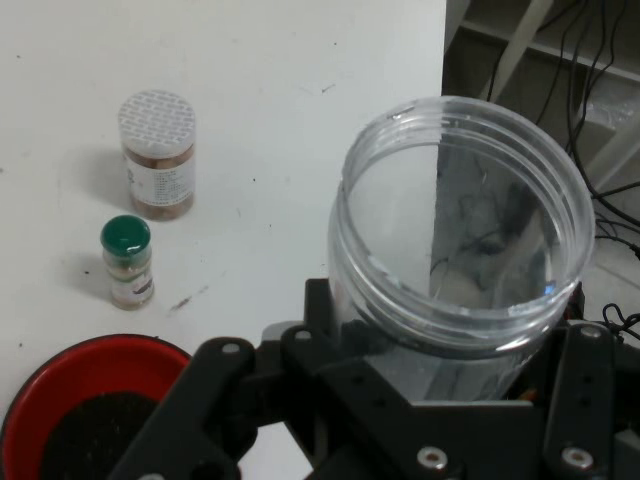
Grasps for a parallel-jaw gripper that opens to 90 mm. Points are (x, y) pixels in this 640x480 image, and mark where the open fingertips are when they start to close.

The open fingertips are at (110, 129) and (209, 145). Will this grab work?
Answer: Yes

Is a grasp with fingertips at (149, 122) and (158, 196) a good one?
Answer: No

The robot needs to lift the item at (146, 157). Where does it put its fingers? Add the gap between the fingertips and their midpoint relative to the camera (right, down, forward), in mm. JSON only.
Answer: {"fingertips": [[108, 142], [207, 140]], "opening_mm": 85, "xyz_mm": [-144, -88, 542]}

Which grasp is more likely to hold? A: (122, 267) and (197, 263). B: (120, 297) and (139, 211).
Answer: B

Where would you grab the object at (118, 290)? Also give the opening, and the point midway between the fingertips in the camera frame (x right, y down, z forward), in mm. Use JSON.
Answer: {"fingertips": [[91, 261], [165, 248]], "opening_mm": 58, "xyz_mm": [-158, 12, 500]}

